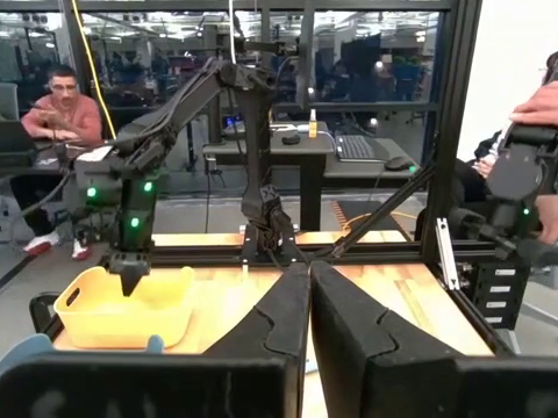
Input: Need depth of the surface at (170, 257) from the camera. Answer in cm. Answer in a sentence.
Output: The distance between the lens and the surface at (170, 257) is 85.1 cm.
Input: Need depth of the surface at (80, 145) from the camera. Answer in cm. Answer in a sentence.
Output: The distance between the lens and the surface at (80, 145) is 216.3 cm.
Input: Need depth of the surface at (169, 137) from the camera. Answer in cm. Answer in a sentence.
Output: The distance between the lens and the surface at (169, 137) is 56.7 cm.
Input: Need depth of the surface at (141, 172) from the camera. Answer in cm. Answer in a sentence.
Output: The distance between the lens and the surface at (141, 172) is 54.6 cm.
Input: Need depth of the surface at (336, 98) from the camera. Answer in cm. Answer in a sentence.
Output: The distance between the lens and the surface at (336, 98) is 351.2 cm.
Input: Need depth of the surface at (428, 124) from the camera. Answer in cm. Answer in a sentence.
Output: The distance between the lens and the surface at (428, 124) is 358.2 cm.
